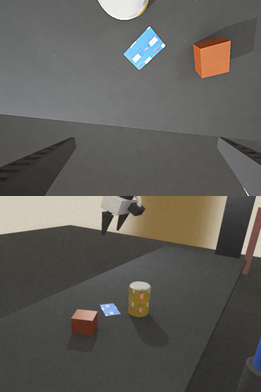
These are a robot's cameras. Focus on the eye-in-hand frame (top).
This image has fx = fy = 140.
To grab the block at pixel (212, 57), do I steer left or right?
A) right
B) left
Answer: A
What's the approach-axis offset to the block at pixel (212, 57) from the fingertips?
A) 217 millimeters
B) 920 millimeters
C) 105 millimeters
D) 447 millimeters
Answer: A
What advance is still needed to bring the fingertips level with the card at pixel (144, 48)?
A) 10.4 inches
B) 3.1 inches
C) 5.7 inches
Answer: A
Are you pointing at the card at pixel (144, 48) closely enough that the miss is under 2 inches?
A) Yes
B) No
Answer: B
